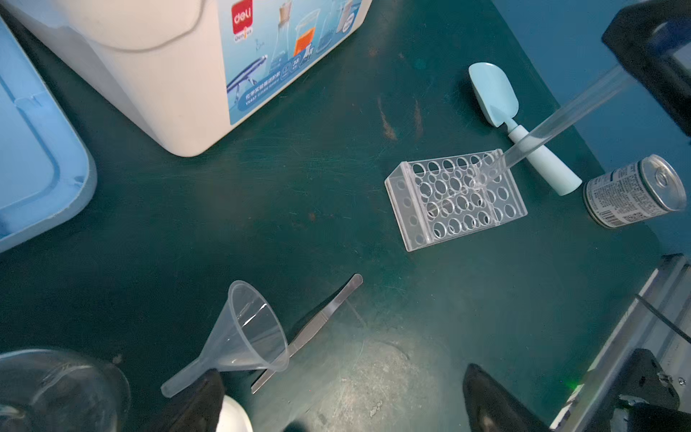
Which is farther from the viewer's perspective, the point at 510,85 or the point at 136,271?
the point at 510,85

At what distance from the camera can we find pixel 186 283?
0.18 meters

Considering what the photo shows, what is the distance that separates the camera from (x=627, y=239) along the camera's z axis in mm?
357

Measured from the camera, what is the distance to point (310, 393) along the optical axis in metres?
0.18

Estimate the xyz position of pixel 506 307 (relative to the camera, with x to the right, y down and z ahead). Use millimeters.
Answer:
(178, 75, 261)

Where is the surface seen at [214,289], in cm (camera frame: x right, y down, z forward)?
(-9.5, 4.0, 18.3)

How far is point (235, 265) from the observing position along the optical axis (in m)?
0.19

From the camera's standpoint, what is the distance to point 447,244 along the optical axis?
25.7 centimetres

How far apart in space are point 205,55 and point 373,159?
169 millimetres

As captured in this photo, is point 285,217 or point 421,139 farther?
point 421,139

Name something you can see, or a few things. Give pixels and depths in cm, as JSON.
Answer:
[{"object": "tube", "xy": [560, 116], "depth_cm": 17.7}]

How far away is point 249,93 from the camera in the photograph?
17.7 centimetres

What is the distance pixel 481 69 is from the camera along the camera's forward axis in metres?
0.33

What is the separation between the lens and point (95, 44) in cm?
9.8

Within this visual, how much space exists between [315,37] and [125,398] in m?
0.28

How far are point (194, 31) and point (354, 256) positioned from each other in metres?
0.17

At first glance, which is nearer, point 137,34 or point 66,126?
point 137,34

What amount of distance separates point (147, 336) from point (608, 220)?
532 mm
